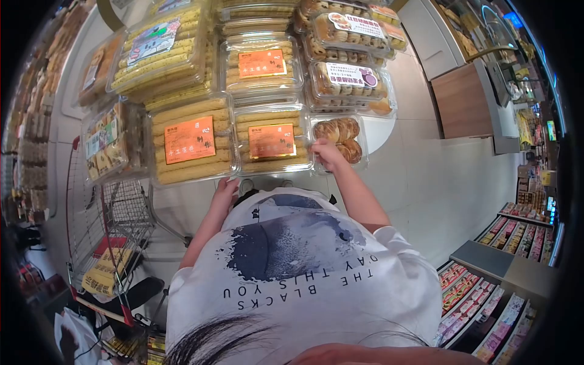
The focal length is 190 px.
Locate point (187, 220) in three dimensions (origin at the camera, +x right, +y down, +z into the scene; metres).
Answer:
(-0.729, 0.298, 1.223)

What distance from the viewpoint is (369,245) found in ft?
0.734

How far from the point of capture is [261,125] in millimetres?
514

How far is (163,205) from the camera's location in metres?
1.219

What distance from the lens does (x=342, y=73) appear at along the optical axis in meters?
0.403

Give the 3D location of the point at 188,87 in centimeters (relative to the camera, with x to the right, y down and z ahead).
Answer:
(-23.5, -22.2, 36.3)

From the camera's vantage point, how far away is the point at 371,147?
739 millimetres

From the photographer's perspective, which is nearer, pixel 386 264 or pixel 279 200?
pixel 386 264

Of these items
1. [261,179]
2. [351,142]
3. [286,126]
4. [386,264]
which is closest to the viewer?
[386,264]

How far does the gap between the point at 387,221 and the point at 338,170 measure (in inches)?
7.11

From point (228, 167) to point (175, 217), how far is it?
1151 mm

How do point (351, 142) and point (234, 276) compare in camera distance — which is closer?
point (234, 276)

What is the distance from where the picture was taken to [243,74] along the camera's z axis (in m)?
0.442

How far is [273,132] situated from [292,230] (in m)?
0.334

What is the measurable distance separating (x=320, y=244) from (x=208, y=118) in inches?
13.30

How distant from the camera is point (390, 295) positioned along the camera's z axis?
0.163 meters

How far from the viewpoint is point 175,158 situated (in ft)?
1.206

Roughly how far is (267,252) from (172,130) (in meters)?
0.342

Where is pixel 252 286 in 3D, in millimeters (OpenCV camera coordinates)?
(-40, 126, 193)

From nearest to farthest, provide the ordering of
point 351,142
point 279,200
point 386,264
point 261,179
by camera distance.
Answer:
point 386,264, point 279,200, point 351,142, point 261,179

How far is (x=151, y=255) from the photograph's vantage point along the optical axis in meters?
1.202

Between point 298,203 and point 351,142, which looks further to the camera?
point 351,142

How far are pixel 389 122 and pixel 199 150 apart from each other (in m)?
0.764
